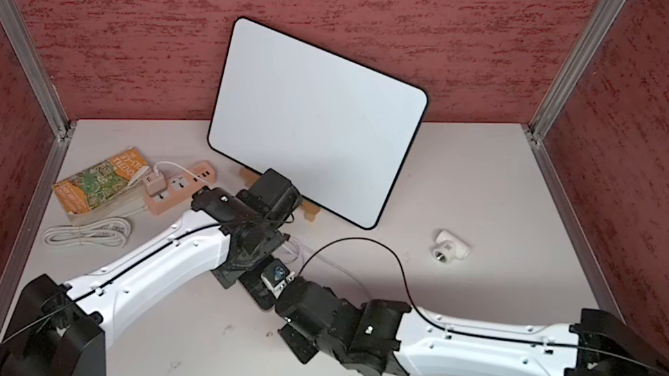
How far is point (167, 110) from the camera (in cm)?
124.1
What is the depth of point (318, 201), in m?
1.022
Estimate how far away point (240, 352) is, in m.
0.883
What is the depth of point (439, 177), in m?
1.142
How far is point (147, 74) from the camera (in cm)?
116.0
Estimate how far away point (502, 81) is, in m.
1.178
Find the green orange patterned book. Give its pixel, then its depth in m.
(115, 186), 1.076 m
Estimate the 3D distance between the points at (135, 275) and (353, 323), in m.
0.285
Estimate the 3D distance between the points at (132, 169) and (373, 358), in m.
0.715
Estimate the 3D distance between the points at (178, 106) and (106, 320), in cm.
83.2
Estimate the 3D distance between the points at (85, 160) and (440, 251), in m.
0.800
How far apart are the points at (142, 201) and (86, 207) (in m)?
0.112
